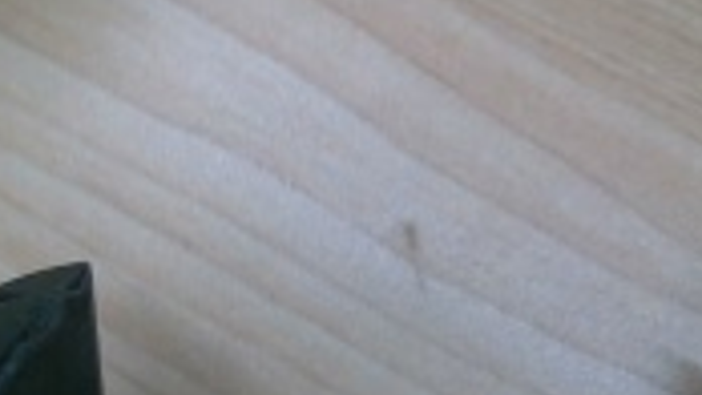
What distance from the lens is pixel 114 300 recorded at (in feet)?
0.368

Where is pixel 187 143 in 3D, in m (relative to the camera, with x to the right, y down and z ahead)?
(-0.023, -0.008, 0.124)

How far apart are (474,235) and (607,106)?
0.096 ft

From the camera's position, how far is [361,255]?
115mm

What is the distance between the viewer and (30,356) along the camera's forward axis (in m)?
0.072

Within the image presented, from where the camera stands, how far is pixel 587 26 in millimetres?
135

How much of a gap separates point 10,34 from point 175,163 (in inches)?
1.43

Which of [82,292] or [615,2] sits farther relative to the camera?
[615,2]

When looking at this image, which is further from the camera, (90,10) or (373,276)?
(90,10)

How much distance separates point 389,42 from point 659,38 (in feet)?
0.134

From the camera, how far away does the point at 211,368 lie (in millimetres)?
107

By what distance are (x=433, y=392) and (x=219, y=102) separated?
0.052 m

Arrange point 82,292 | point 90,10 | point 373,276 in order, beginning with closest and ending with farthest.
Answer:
point 82,292, point 373,276, point 90,10

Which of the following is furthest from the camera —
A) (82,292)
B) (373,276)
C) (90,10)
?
(90,10)

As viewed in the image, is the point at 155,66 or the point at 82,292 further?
the point at 155,66

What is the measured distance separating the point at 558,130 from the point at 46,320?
0.077 meters

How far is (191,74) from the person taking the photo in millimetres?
130

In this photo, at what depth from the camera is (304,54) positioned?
0.132m

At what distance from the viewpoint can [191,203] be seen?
119 mm

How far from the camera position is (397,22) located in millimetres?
135

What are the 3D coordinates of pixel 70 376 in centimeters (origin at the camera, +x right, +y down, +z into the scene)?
(-2.6, 1.6, 7.9)

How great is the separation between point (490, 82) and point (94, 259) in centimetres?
6.1

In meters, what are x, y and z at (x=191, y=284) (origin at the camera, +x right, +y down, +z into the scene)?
(-0.021, 0.011, 0.113)
